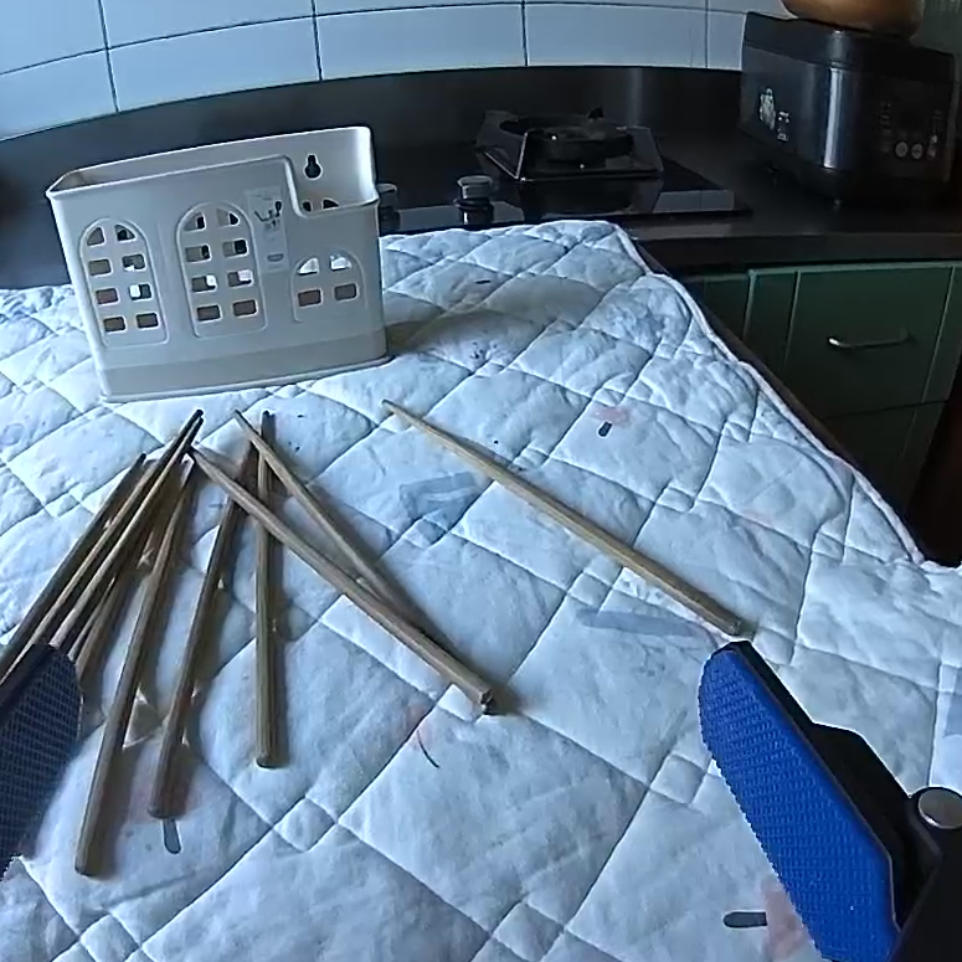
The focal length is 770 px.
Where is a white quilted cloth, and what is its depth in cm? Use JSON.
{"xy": [449, 956], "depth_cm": 18.4}
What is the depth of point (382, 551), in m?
0.340
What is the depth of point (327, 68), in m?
1.097
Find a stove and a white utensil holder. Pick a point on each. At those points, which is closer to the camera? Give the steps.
Stove: pixel (554, 165), depth: about 90.3 cm
White utensil holder: pixel (215, 266), depth: about 43.4 cm
Comparison: 43.4 < 90.3
Closer to the camera: white utensil holder
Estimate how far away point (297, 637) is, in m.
0.299
